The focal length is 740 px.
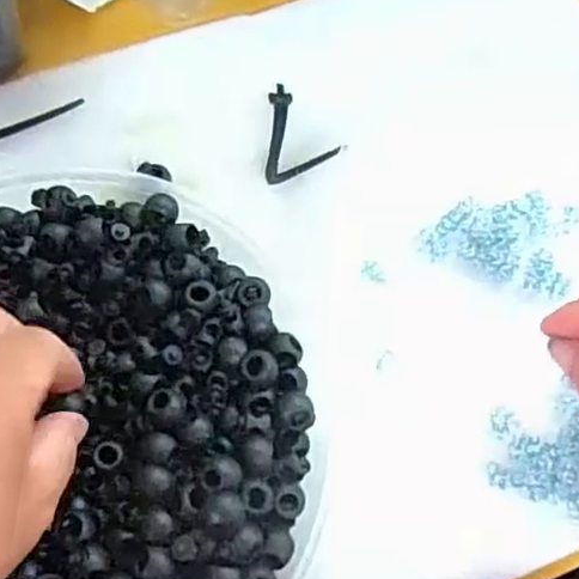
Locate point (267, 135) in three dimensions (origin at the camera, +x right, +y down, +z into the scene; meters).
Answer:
(-0.012, -0.082, 0.397)

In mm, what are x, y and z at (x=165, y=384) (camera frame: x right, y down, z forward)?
(-52, 40, 315)

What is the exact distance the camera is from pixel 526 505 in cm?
33.1

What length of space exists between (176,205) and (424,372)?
0.138 m

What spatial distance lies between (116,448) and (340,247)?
14.5cm

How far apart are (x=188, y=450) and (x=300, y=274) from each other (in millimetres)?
106

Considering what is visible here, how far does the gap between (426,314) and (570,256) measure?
8.4 centimetres

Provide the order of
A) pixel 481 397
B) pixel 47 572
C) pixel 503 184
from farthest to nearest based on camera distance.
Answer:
1. pixel 503 184
2. pixel 481 397
3. pixel 47 572

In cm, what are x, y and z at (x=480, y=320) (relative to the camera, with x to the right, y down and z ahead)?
(9.2, 1.5, 36.3)

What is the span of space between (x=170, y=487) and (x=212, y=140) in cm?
18.8

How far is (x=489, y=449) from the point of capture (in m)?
0.339

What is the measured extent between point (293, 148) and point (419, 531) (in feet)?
0.653

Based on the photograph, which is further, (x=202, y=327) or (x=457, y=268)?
(x=457, y=268)

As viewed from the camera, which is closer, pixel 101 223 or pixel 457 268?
pixel 101 223

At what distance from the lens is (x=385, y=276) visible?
0.363 m

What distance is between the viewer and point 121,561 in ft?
0.924

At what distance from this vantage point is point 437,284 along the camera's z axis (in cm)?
36.7

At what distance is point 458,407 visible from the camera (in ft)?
1.131

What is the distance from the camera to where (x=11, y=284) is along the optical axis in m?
0.321

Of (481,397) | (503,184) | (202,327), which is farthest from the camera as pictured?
(503,184)

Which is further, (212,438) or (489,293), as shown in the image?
(489,293)

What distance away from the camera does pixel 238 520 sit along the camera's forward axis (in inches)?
11.00

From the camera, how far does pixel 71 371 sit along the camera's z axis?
0.921 feet
